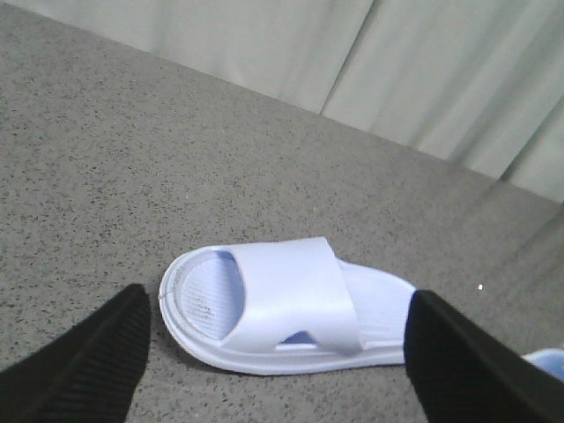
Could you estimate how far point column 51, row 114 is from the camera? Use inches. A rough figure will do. 16 in.
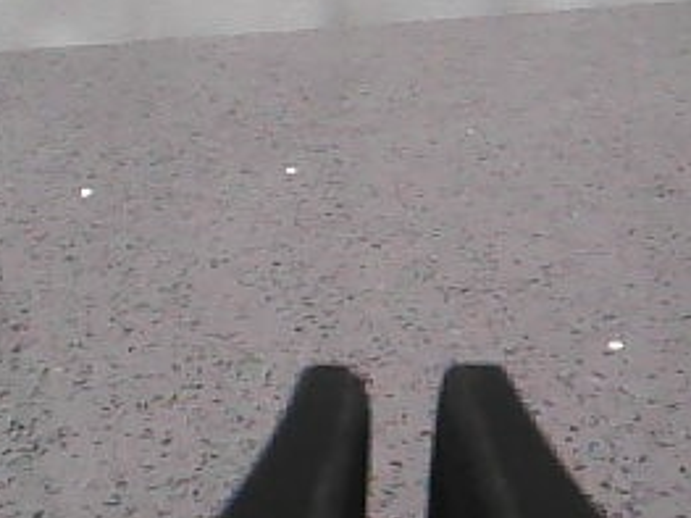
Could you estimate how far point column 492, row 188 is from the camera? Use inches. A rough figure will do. 17 in.
